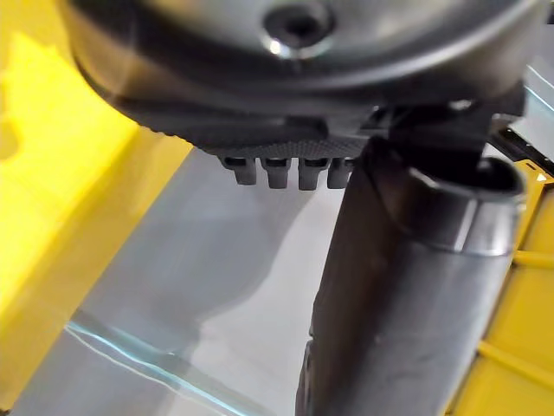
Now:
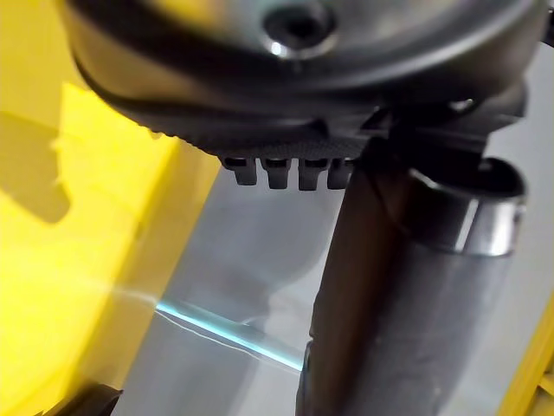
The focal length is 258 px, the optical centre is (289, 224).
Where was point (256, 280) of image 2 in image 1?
[190, 304]
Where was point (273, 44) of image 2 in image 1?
moved
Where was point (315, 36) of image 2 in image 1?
on the gripper
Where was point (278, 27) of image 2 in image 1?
on the gripper
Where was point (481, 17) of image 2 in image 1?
on the gripper
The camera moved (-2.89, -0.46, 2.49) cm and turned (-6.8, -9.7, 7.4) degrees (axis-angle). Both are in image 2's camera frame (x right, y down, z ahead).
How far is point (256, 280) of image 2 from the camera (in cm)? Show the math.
In image 1: (190, 304)
Lens distortion: small
Without the rotation = (190, 304) rotated by (6.8, 9.7, -7.4) degrees = (248, 277)
Shift in x = 248 - 256 = -8 px, too small to triangulate
Estimated depth ≈ 78.9 cm
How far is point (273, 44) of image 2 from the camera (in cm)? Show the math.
In image 1: it moved, so can't triangulate
Estimated depth ≈ 4.2 cm
